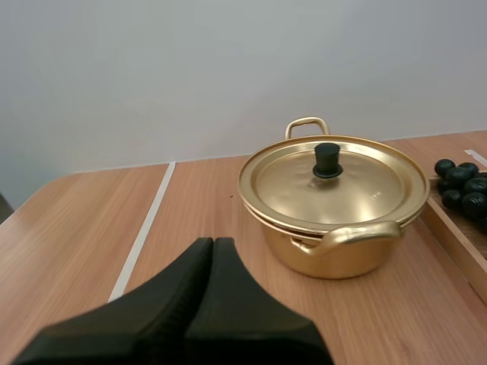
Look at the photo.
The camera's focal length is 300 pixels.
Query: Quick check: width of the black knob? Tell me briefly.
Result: Around 0.8 inches across.
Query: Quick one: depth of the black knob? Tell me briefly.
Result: Approximately 10.3 inches.
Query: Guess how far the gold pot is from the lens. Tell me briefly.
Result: It's 9.5 inches away.
